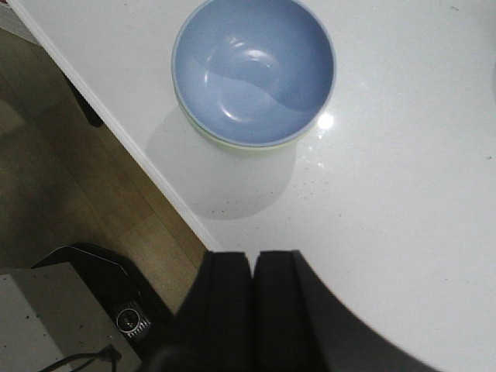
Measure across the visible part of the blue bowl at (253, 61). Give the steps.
Real size ≈ 13.2 cm
Edge pixels: (172, 73), (333, 73)
Apparent size = 333 − 172 = 161 px
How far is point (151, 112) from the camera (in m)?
0.375
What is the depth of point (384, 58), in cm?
41.8
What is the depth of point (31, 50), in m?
1.322
